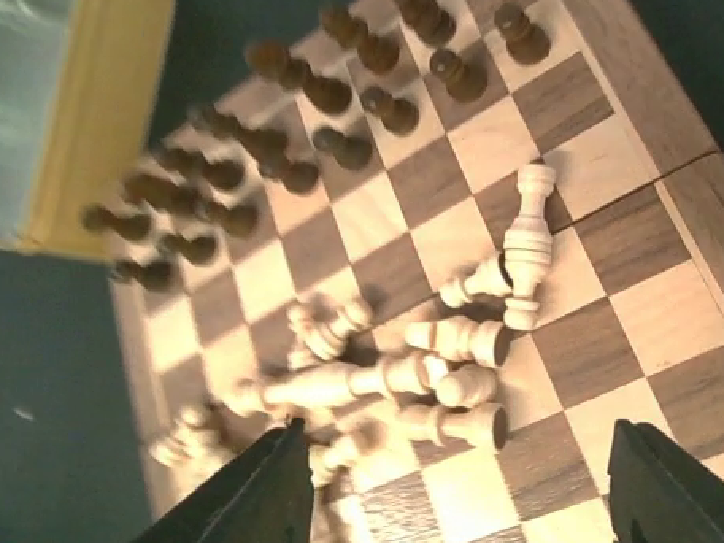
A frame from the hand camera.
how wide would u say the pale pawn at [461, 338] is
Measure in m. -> 0.016 m.
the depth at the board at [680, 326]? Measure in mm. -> 203 mm.
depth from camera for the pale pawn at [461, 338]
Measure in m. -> 0.221 m.
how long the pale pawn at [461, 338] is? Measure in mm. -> 39 mm.
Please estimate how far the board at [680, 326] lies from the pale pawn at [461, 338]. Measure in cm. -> 7.4 cm.
